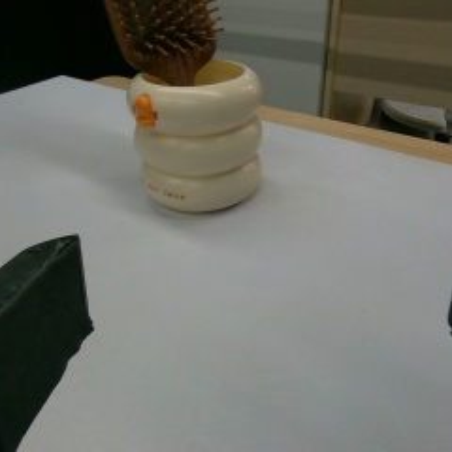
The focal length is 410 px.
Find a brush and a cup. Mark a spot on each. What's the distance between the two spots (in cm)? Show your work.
Brush: at (166, 34), depth ≈ 29.6 cm
Cup: at (196, 136), depth ≈ 28.8 cm
Offset in the image plane ≈ 7.9 cm
Depth offset = 29.6 − 28.8 = 0.8 cm
Total distance = √(offset in the image plane² + depth offset²) = √(7.9² + 0.8²) = 7.9 cm
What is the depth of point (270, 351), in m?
0.22
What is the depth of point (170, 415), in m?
0.19
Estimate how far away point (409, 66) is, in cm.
133.0
